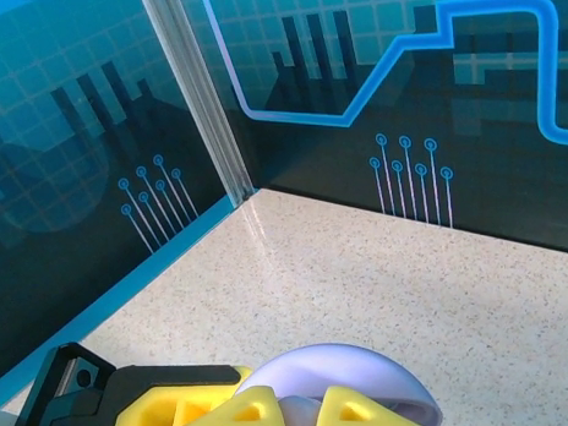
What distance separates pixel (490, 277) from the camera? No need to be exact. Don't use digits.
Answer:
twenty-two inches
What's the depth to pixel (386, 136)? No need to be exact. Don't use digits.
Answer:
twenty-six inches
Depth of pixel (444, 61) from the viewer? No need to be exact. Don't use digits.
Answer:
twenty-one inches
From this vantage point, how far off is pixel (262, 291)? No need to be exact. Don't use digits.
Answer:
twenty-six inches
